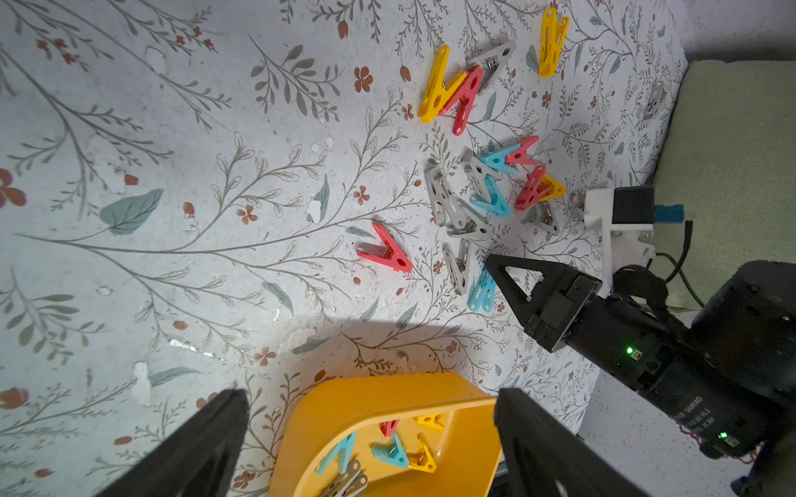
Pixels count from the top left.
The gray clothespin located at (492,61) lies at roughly 10.0 inches from the camera.
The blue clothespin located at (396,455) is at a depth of 11.6 inches.
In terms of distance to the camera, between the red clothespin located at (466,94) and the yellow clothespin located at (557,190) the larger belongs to the yellow clothespin.
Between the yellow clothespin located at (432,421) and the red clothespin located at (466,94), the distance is 12.5 inches.
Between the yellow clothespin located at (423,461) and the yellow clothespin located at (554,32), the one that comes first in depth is the yellow clothespin located at (554,32).
